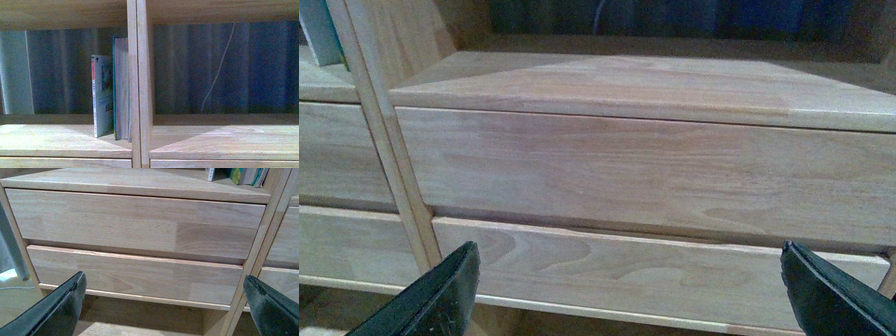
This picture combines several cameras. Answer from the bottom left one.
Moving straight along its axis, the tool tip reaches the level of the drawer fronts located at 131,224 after 31 cm.
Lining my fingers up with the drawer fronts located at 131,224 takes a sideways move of 4 cm left.
